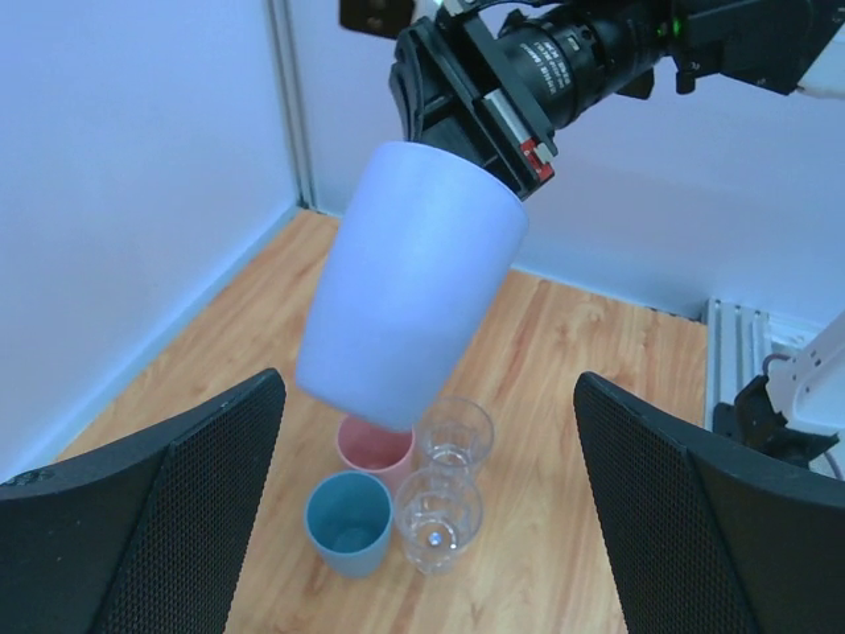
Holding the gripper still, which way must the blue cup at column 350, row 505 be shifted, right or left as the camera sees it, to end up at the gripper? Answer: Right.
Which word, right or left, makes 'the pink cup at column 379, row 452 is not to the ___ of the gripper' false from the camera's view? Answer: Left.
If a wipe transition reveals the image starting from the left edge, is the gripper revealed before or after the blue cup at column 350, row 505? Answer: After.
